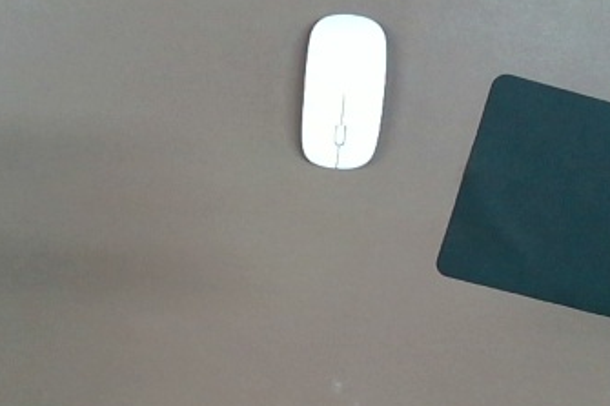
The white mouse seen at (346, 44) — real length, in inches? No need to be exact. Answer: The maximum extent of the white mouse seen at (346, 44) is roughly 4 inches.
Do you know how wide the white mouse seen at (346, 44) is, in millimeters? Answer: The white mouse seen at (346, 44) is roughly 57 millimeters across.
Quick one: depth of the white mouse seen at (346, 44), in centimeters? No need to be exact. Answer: From where the picture was taken, the white mouse seen at (346, 44) is about 51 centimeters away.
